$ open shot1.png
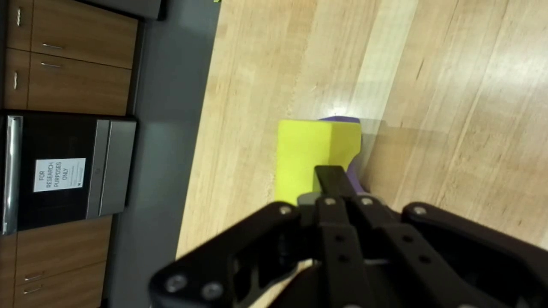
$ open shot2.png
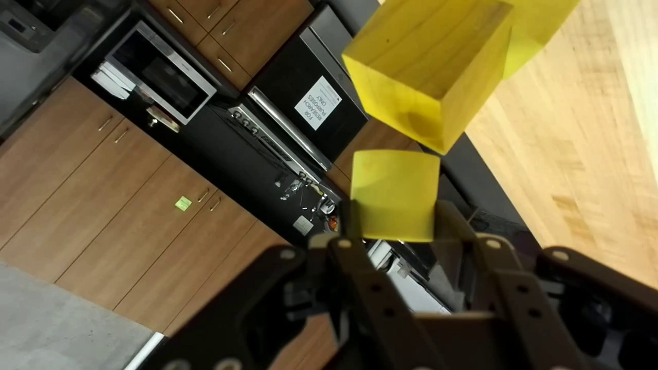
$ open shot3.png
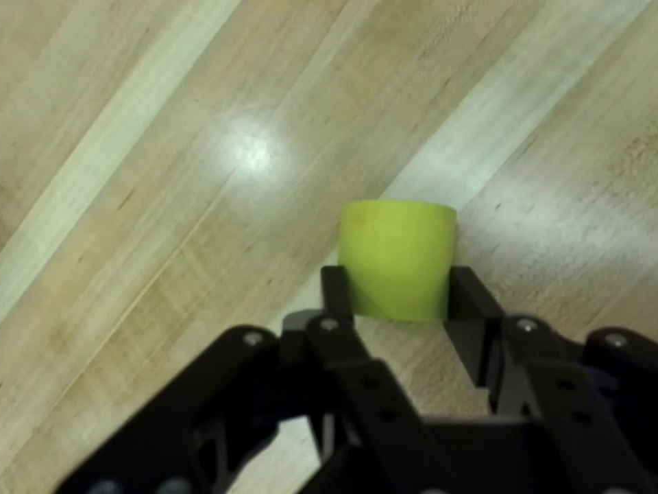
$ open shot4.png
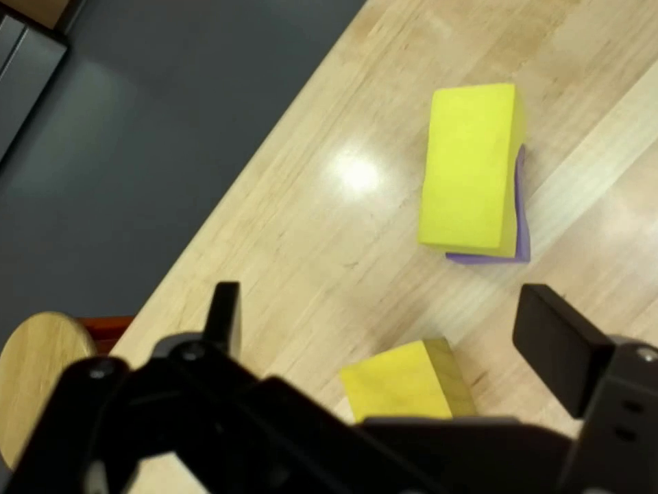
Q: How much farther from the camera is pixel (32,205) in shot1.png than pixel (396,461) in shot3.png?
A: 195 centimeters
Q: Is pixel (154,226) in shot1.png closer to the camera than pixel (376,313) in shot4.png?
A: No
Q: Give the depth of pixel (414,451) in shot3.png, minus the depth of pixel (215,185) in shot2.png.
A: -271 centimeters
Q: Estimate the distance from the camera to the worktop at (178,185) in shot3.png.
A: 22 centimeters
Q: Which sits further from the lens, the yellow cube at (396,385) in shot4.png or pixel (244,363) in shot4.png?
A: Pixel (244,363) in shot4.png
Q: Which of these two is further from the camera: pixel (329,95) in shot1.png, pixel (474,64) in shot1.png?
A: Pixel (329,95) in shot1.png
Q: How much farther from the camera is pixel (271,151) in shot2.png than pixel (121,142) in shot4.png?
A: 47 centimeters
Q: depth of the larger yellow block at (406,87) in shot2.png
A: 15 centimeters
